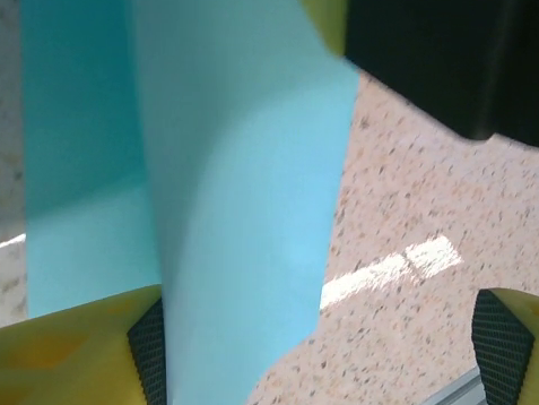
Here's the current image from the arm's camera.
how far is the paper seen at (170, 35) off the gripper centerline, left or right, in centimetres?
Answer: My estimate is 4.2 cm left.
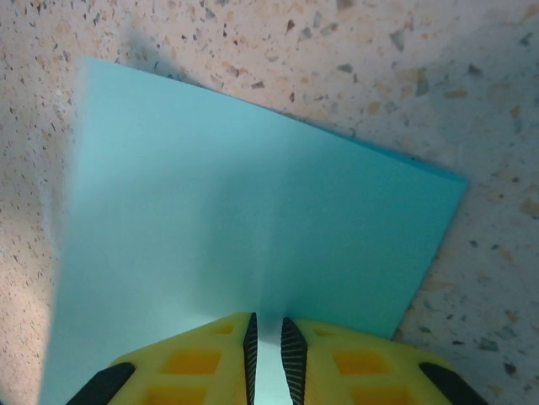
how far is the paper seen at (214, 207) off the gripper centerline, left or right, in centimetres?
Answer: My estimate is 1.7 cm left.
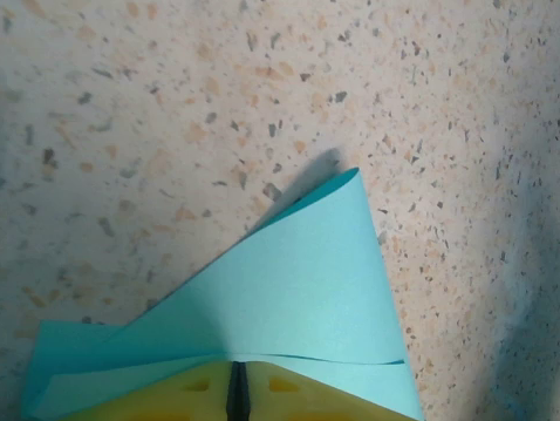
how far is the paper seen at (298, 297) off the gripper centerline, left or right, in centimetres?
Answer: My estimate is 1.3 cm right.
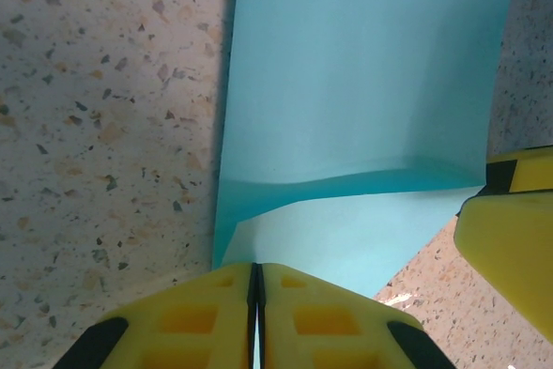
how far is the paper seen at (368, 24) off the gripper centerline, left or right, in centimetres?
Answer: My estimate is 3.1 cm right.
